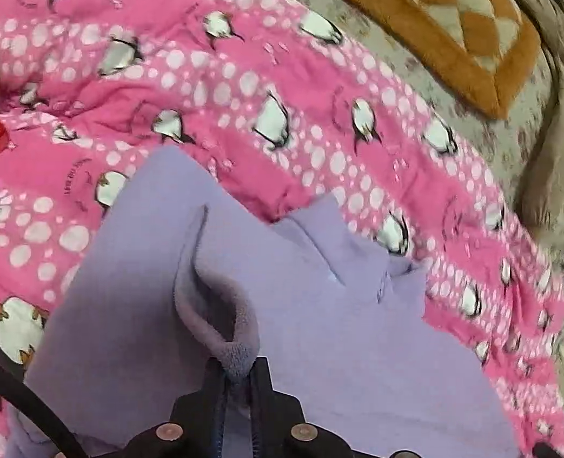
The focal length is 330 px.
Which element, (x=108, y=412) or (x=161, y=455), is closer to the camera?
(x=161, y=455)

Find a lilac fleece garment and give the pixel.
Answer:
(294, 330)

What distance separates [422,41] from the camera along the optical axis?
13.53 inches

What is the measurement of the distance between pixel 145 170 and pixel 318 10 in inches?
11.63

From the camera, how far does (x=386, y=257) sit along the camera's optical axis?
336mm

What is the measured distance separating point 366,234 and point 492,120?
0.28 metres

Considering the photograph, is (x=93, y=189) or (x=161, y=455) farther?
(x=93, y=189)

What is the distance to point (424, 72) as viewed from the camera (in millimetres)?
371

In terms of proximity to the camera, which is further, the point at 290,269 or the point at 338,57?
the point at 338,57

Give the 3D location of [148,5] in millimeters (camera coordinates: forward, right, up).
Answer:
(256, -119, 229)

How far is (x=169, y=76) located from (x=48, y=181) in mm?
144

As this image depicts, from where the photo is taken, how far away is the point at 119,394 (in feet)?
0.36

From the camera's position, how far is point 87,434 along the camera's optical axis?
9.1cm

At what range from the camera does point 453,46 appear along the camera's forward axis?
0.35 metres

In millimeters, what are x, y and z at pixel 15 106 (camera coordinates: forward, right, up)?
(252, -272, 147)

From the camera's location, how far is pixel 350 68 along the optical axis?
0.33 meters

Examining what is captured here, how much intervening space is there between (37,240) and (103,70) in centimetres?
19.5

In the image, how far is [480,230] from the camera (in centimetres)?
41.7

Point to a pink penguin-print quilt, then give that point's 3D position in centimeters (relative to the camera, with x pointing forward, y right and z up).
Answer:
(186, 98), at (28.6, -8.5, 12.5)
